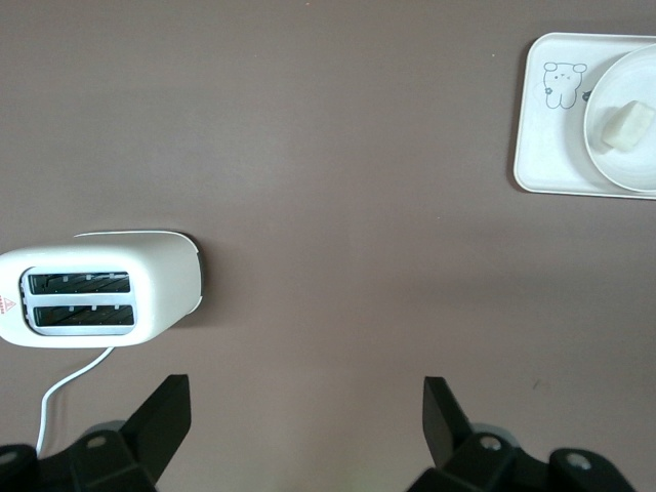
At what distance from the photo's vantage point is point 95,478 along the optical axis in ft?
0.300

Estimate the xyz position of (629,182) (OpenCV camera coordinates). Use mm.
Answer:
(441, -100, 581)

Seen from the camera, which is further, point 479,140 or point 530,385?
point 530,385

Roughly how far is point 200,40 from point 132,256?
33.9 centimetres

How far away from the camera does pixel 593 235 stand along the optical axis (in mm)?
602

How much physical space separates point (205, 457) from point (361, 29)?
0.743 m

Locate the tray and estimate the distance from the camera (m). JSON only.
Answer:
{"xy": [540, 155], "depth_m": 0.585}

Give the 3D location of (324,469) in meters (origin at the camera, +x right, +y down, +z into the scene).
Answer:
(-0.012, 0.380, 0.683)

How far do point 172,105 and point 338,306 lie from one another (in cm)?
40.3

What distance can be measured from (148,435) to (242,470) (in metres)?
0.670

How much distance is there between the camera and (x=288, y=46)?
581 mm

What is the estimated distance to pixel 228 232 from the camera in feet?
2.058

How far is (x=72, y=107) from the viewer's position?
608 millimetres

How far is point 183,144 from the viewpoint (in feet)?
1.998

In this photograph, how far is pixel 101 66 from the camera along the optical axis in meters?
0.597

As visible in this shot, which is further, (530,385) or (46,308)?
(530,385)

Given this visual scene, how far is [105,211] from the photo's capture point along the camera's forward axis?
2.072ft
